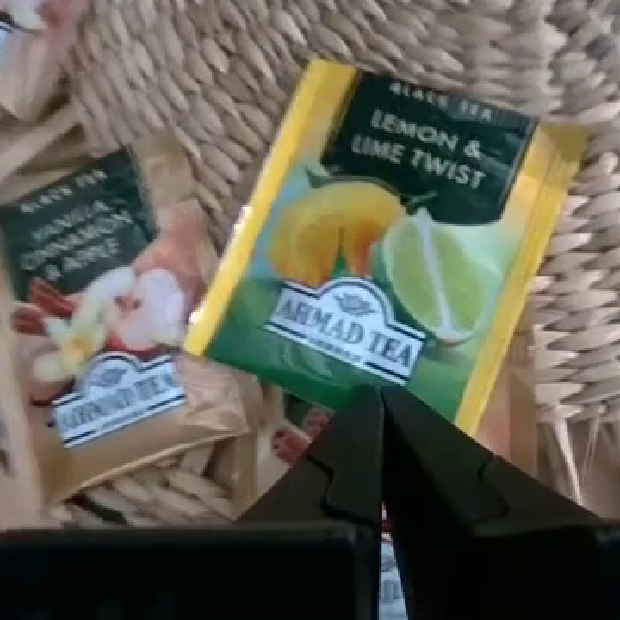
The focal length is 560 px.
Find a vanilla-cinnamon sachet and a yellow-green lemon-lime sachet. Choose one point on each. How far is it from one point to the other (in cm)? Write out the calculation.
Vanilla-cinnamon sachet: at (109, 345), depth ≈ 13.2 cm
Yellow-green lemon-lime sachet: at (374, 259), depth ≈ 12.2 cm
Offset in the image plane ≈ 6.5 cm
Depth offset = 13.2 − 12.2 = 1.0 cm
Distance = √(offset in the image plane² + depth offset²) = √(6.5² + 1.0²) = 6.6 cm
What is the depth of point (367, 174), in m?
0.127
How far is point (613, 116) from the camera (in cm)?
12.4
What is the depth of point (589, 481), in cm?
11.6
